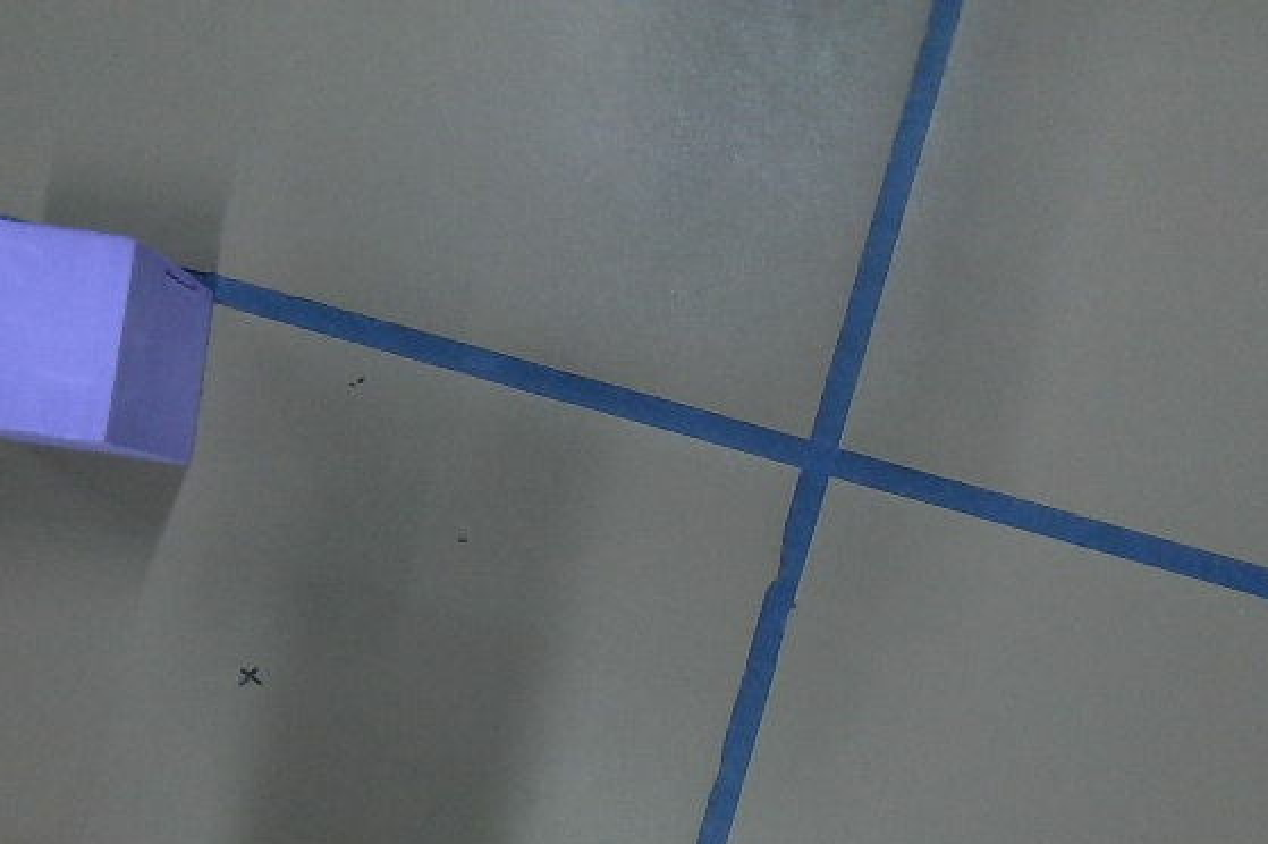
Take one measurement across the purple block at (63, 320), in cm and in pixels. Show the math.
Physical size ≈ 6.1 cm
Opposite edges: (46, 441), (76, 230)
Size in the image = √((76 - 46)² + (441 - 230)²) = 213 px
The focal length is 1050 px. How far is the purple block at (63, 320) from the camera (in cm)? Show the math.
Depth = focal length · physical size / size in the image = 1050 · 6.1 / 213 = 30.1 cm
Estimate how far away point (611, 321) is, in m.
0.36
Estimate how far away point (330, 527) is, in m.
0.36
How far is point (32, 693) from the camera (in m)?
0.35
